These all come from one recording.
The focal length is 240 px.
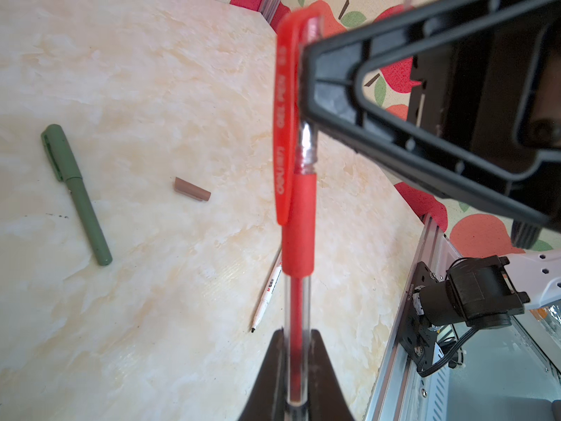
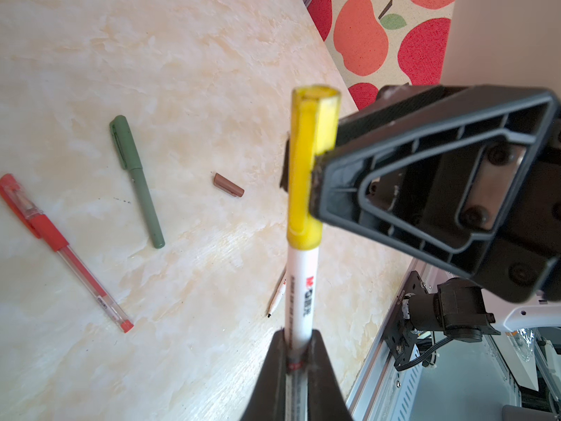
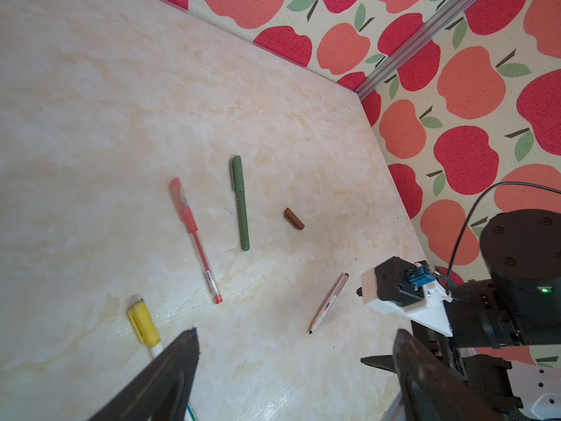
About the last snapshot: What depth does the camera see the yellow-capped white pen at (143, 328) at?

Somewhere near 23.1 centimeters.

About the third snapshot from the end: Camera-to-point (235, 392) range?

Roughly 22.2 centimeters from the viewpoint.

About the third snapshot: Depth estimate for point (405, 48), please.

I'd estimate 71.5 centimeters.

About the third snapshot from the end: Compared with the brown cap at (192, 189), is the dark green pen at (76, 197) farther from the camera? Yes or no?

no

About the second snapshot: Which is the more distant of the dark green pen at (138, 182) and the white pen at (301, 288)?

It's the dark green pen.

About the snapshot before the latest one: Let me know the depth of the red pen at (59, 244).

Approximately 20.7 centimeters.

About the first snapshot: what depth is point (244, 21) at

Point (244, 21) sits about 58.3 centimeters away.

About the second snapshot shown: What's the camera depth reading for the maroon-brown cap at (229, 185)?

Roughly 31.2 centimeters.

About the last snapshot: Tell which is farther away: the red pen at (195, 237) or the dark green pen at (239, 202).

Farther: the dark green pen

